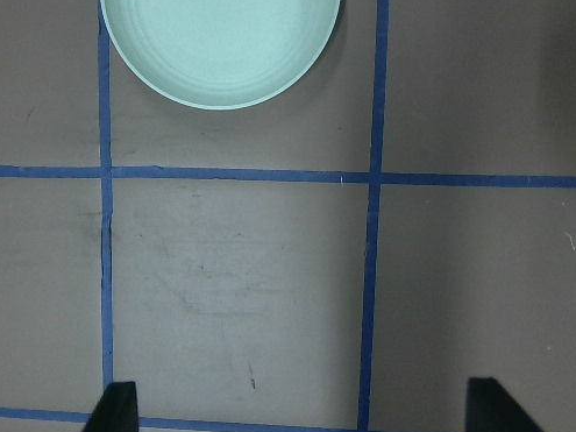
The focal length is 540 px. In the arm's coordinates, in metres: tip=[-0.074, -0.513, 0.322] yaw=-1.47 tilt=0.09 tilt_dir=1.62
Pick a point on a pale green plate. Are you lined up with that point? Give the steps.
Pale green plate: at (221, 6)
Where the gripper would land: (302, 226)
Offset right in the image ≈ -0.068 m
Offset up in the image ≈ 0.194 m
Image right, in the arm's axes = (cos(yaw), sin(yaw)) = (cos(-1.47), sin(-1.47)) = (0.101, -0.995)
Image up, in the arm's axes = (-sin(yaw), cos(yaw)) = (0.995, 0.101)
Move = offset right × image right + offset up × image up = -0.068 × (0.101, -0.995) + 0.194 × (0.995, 0.101) = (0.186, 0.087) m
Goal = tip + move = (-0.074, -0.513) + (0.186, 0.087) = (0.112, -0.426) m
Length of the move = √(0.186² + 0.087²) = 0.205 m
Lined up (within 0.02 m)? 0.205 ≥ 0.02, so no
